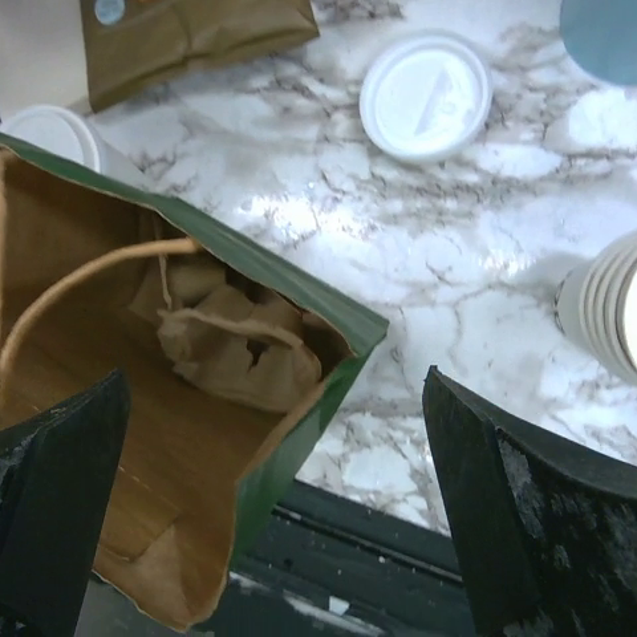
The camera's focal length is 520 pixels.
**Question:** Moving forward 3 cm along where it's aimed, does the hand stay short of the green paper bag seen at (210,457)? Yes or no?
**Answer:** Yes.

**Question:** What left-right shift would put the TCP in line with the green paper bag (centimeters)?
**Answer:** The TCP must translate sideways to align with the green paper bag, by 4.0 cm left.

**Question:** How far forward is the light blue cup, measured from the fingertips along where the gripper points (centimeters)?
**Answer:** Depth-wise, along the approach, the light blue cup lies in front of the fingers by 26.3 cm.

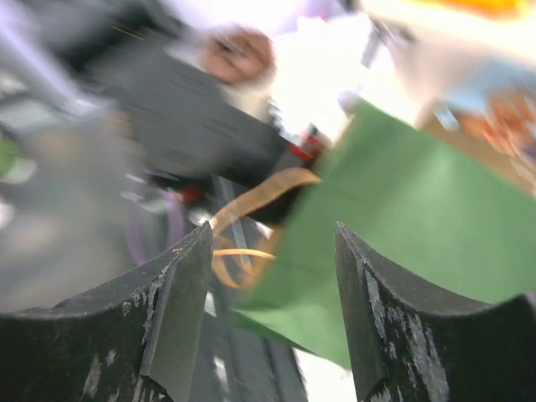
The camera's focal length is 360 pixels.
**Question:** Moving forward 4 cm along where it's aimed, does the hand stay short of the green paper bag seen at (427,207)? Yes or no?
**Answer:** Yes.

**Question:** What left-right shift would put the TCP in line with the green paper bag (centimeters)?
**Answer:** The TCP must translate sideways to align with the green paper bag, by 12.0 cm right.

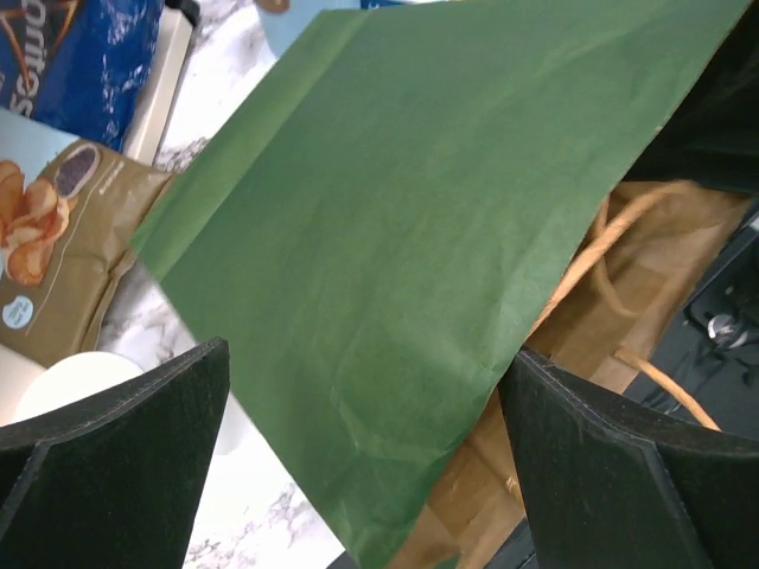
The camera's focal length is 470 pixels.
**Question:** Moving forward 60 cm along where it's aimed, does the hand stay short of the light blue cup? Yes or no?
**Answer:** No.

**Question:** What left-right shift would put the TCP in line with the light blue cup (centimeters)?
**Answer:** The TCP must translate sideways to align with the light blue cup, by 8.8 cm left.

